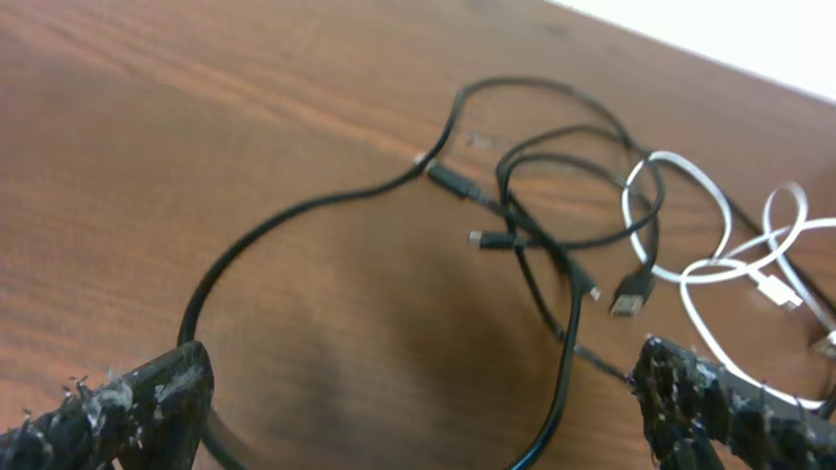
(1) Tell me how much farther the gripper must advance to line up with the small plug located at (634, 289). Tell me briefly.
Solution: Approx. 5.3 inches.
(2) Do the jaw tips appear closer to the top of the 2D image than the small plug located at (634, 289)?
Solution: No.
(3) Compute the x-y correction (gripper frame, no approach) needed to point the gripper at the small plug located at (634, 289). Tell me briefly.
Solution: You'd move 4.9 inches right and 2.2 inches down.
